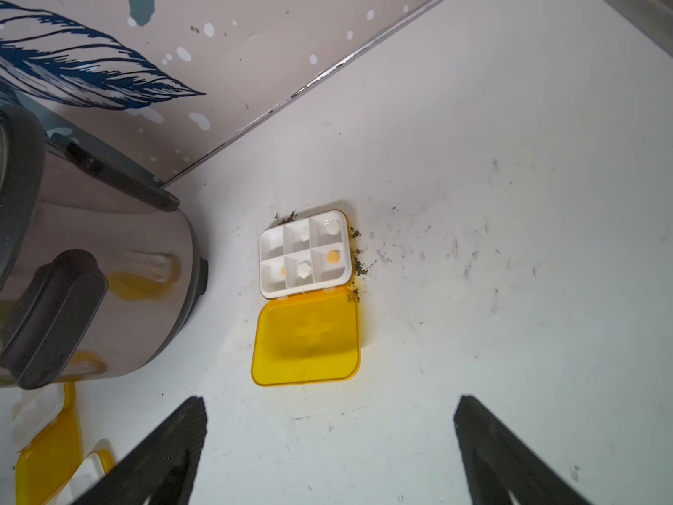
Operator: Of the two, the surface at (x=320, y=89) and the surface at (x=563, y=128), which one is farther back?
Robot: the surface at (x=320, y=89)
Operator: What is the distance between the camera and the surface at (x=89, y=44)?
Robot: 27.3 cm
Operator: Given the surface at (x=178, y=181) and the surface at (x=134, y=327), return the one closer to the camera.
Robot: the surface at (x=134, y=327)
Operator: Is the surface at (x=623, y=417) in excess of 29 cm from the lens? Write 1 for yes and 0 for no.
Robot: 0
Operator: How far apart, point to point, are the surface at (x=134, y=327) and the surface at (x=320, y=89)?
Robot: 30.0 cm
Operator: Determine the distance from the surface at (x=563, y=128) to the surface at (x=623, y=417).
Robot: 19.2 cm
